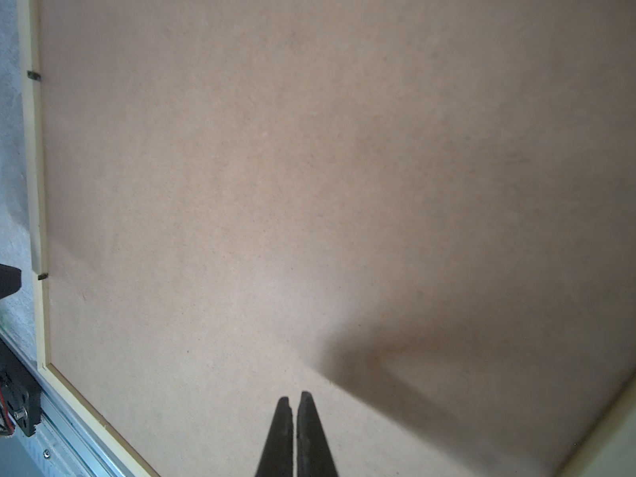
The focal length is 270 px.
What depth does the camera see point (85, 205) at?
6.7 inches
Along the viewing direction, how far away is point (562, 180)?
3.1 inches
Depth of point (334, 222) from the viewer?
4.1 inches
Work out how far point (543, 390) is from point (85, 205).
9.9 inches
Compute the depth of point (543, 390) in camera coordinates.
3.3 inches
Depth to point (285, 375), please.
4.7 inches
